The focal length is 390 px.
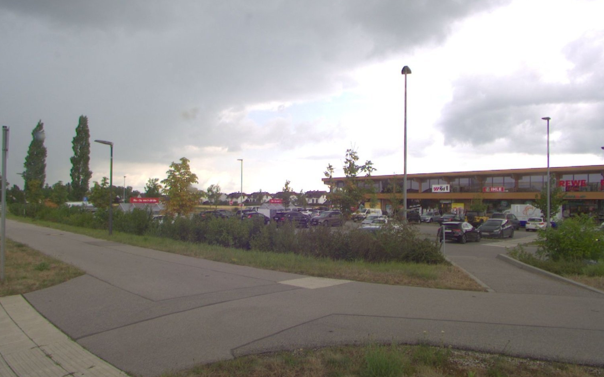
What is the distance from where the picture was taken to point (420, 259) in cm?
1019

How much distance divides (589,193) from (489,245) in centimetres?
3633

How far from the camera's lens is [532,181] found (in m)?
65.6

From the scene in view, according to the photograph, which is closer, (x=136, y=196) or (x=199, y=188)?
(x=199, y=188)

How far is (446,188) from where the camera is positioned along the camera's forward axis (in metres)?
66.6

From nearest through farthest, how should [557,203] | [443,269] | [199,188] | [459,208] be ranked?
[443,269] → [199,188] → [557,203] → [459,208]

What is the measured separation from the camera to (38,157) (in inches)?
2587

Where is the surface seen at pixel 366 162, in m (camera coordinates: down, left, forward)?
(-0.95, -2.50, 15.35)

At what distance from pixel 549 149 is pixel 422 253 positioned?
2257 centimetres

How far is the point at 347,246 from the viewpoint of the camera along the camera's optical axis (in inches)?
513

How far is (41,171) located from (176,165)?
186ft

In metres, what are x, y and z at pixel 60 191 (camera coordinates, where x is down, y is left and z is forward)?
(0.34, 28.29, 44.66)

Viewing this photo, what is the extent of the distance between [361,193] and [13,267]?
35.6 feet

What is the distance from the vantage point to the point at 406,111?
56.9ft

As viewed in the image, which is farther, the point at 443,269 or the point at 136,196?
the point at 136,196

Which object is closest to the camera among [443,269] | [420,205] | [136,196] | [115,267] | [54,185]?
[115,267]

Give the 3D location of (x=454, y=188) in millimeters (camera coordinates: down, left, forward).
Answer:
(2, -27842, 73211)

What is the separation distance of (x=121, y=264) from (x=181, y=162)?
1628 cm

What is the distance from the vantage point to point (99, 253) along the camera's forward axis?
35.1 ft

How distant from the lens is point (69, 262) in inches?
331

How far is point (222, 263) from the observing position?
9.43m

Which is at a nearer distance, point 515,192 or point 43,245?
point 43,245

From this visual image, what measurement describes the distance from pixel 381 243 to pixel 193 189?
1537 cm
